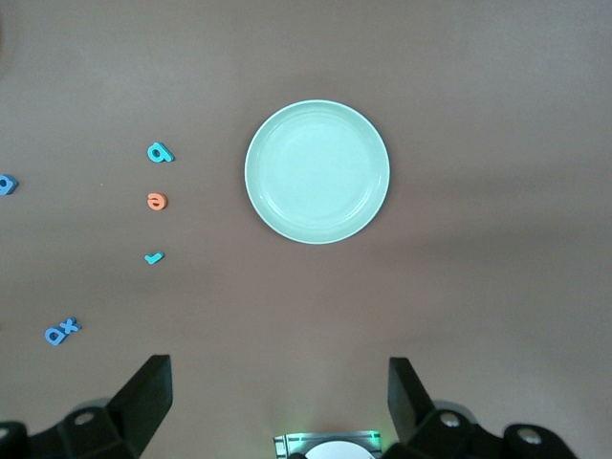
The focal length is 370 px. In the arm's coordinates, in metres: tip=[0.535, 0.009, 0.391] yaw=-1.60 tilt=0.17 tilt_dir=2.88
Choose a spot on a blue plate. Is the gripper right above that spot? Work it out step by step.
Blue plate: pixel (317, 160)
Going straight down, the gripper lands at: (308, 196)
Error right in the picture ≈ 0.014 m
Error up in the picture ≈ 0.053 m
Picture right, in the arm's axes = (cos(yaw), sin(yaw)) = (cos(-1.60), sin(-1.60)) = (-0.029, -1.000)
Picture up, in the arm's axes = (-sin(yaw), cos(yaw)) = (1.000, -0.029)
Move = error right · picture right + error up · picture up = 0.014 · (-0.029, -1.000) + 0.053 · (1.000, -0.029) = (0.053, -0.016) m
Goal = tip + move = (0.535, 0.009) + (0.053, -0.016) = (0.588, -0.007) m
Length of the move = √(0.053² + (-0.016)²) = 0.055 m
Lined up (within 0.02 m)? 0.055 ≥ 0.02, so no
